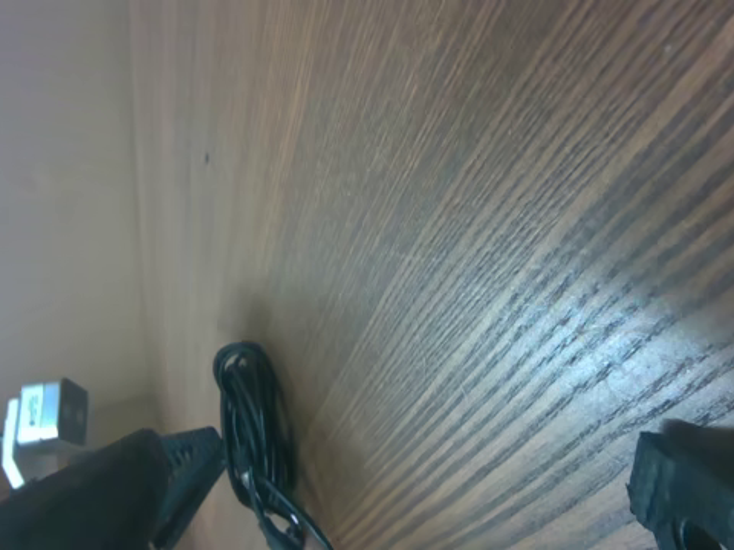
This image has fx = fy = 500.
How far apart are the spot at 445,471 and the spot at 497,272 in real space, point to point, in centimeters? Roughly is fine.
Close to 7 centimeters.

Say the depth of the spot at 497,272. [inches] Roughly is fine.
Somewhere near 5 inches.

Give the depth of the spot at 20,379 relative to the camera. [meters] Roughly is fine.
That's 0.88 meters.

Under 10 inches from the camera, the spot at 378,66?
Yes

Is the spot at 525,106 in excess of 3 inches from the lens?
Yes

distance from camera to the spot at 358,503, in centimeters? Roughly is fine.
Maybe 22 centimeters.

